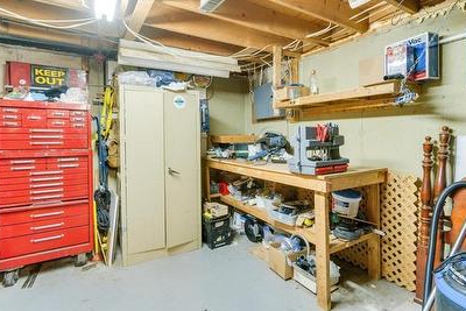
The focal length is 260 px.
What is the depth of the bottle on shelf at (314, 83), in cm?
298.2
